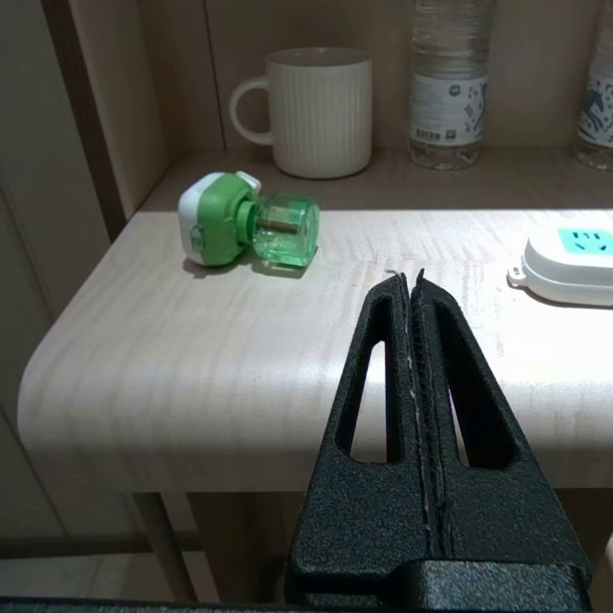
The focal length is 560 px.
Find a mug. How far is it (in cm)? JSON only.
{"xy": [315, 79], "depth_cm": 43.7}
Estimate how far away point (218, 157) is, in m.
0.539
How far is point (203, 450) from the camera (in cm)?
28.2
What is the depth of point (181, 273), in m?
0.367
